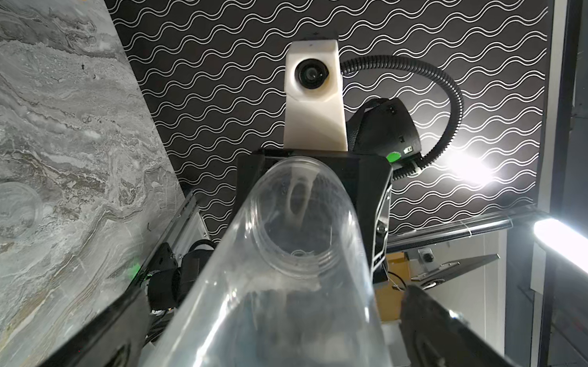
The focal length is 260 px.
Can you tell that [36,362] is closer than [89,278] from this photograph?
Yes

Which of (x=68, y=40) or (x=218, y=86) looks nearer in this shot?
(x=68, y=40)

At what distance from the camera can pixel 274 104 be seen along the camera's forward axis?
646 mm

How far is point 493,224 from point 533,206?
115 millimetres

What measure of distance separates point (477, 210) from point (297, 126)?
0.76 meters

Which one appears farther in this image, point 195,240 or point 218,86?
point 195,240

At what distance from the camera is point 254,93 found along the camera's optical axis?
632mm

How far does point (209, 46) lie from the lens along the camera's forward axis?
0.59 metres

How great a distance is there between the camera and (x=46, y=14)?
36.1cm

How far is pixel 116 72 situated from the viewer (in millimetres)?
506

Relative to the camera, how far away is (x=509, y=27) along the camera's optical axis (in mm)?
583

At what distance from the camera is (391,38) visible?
1.924ft

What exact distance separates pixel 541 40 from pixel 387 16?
34.4cm

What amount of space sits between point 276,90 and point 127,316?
605 millimetres

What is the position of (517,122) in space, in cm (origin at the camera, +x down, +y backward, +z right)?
(-14.3, -66.9, 54.1)

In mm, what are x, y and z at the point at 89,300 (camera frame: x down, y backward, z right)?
(158, -382, -298)

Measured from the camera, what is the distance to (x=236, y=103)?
2.105ft
